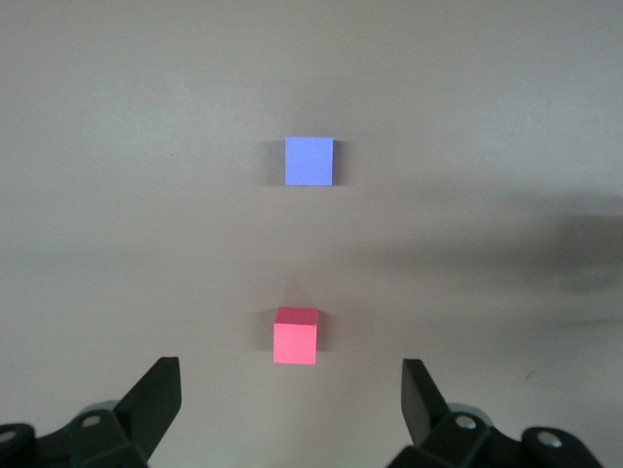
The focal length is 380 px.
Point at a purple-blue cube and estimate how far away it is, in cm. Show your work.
Location: (308, 153)
Opposite edges: (309, 136), (309, 184)
Apparent size = 184 - 136 = 48 px
Actual size ~ 6.0 cm
Distance = focal length * actual size / apparent size = 380 * 6.0 / 48 = 47.5 cm
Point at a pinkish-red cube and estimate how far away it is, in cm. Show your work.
Location: (295, 329)
Opposite edges: (293, 362), (296, 307)
Apparent size = sqrt((296 - 293)**2 + (362 - 307)**2) = 55 px
Actual size ~ 8.1 cm
Distance = focal length * actual size / apparent size = 380 * 8.1 / 55 = 56.0 cm
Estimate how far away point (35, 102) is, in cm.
52.6
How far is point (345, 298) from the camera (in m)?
0.58
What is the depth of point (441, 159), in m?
0.54
